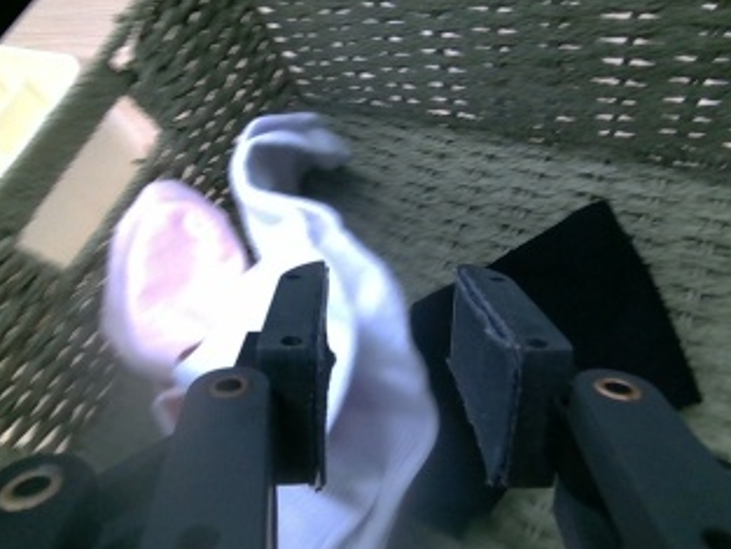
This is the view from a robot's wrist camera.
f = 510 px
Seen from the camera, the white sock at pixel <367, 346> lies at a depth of fourteen centimetres.
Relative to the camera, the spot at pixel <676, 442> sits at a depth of six centimetres.
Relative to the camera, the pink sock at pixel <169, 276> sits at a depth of twenty-two centimetres.
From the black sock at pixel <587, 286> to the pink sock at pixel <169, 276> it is seventeen centimetres.
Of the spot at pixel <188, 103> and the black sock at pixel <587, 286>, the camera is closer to the black sock at pixel <587, 286>.
